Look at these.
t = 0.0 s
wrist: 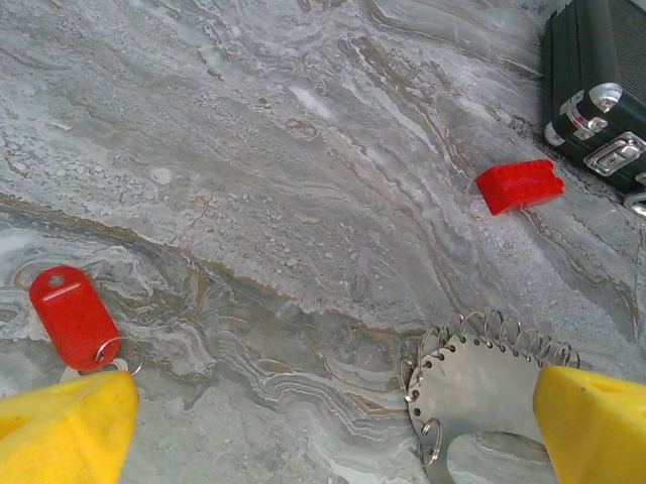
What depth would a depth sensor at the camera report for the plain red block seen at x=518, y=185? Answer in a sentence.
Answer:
It's 28.6cm away.
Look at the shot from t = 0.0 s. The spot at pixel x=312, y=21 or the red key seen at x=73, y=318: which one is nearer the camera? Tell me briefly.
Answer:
Looks like the red key seen at x=73, y=318.
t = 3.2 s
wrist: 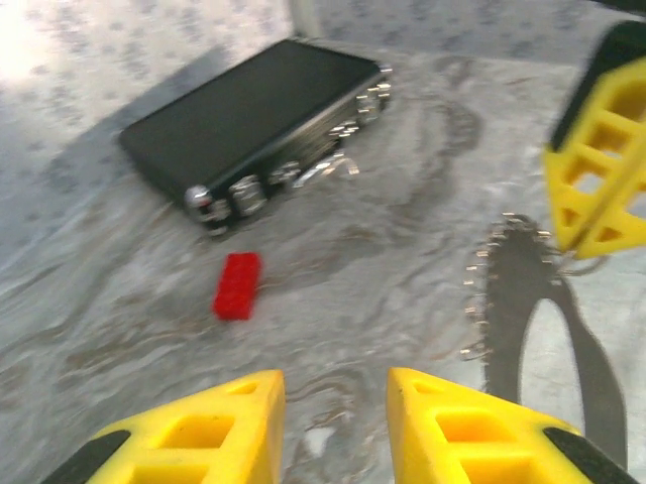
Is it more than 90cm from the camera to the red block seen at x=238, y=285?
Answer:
no
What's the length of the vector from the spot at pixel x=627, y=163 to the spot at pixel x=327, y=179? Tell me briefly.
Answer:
Around 36.8cm.
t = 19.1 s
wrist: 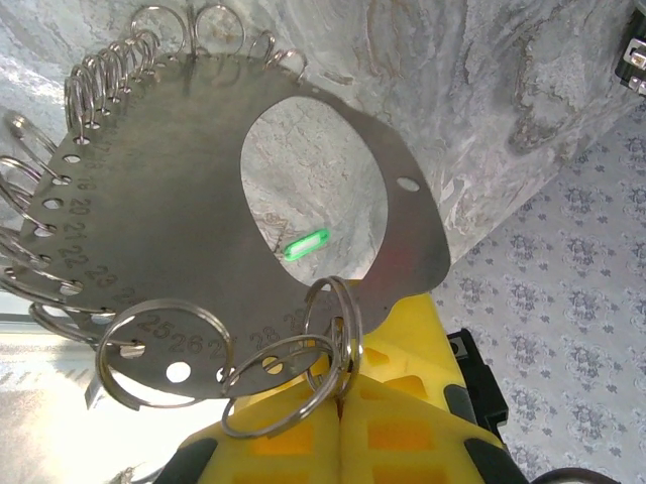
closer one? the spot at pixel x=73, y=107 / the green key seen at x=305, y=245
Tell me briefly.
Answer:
the spot at pixel x=73, y=107
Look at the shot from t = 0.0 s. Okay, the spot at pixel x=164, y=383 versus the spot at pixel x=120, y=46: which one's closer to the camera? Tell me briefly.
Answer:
Should be the spot at pixel x=164, y=383.
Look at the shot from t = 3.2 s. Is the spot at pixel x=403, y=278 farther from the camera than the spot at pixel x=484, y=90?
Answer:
no
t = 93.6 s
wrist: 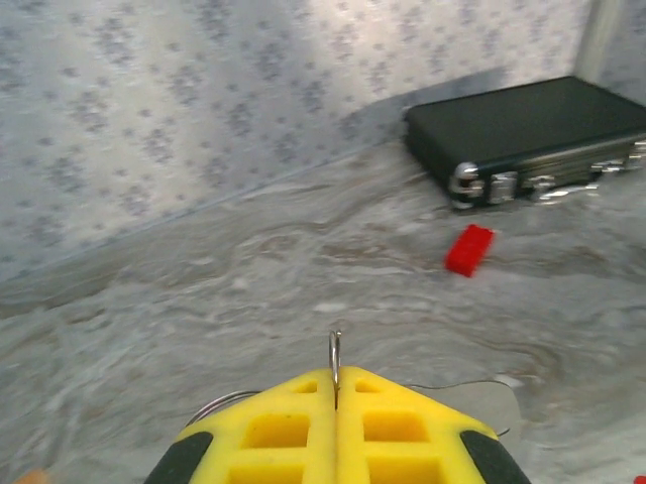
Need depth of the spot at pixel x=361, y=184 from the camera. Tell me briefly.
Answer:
Roughly 58.0cm.
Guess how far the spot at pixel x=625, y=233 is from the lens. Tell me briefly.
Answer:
Somewhere near 45.2cm.
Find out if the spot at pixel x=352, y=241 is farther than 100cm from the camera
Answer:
no
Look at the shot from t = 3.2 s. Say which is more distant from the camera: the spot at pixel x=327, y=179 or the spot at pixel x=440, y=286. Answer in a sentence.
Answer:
I think the spot at pixel x=327, y=179.
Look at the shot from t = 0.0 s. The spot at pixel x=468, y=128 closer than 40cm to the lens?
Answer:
yes
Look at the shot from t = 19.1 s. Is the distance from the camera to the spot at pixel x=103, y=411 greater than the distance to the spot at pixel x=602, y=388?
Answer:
no
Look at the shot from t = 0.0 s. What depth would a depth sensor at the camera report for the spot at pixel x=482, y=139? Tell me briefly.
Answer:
About 32.5cm.
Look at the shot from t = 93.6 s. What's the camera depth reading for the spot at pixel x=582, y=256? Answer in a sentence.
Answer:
The spot at pixel x=582, y=256 sits about 43.4cm away.
